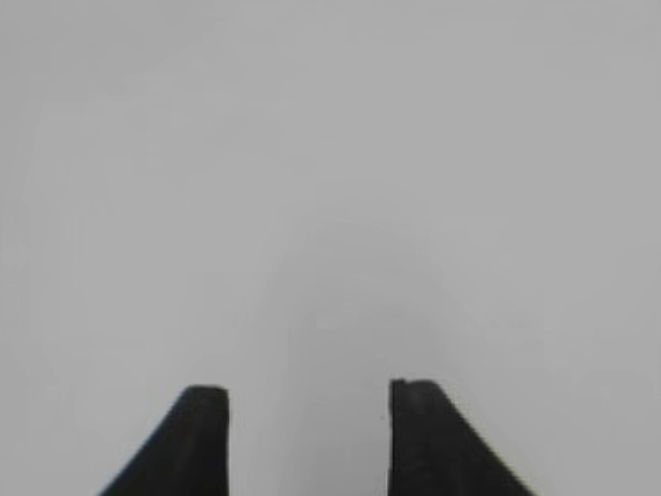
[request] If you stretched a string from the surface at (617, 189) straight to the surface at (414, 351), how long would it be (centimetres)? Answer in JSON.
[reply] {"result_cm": 15.5}
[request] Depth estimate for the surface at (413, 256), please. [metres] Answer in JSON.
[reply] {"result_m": 0.435}
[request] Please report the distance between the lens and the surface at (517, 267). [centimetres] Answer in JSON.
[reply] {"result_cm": 43.5}
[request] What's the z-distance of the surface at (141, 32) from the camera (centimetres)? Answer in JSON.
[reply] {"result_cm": 52.2}
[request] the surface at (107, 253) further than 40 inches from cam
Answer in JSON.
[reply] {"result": false}
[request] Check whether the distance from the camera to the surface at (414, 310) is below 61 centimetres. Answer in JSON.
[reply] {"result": true}
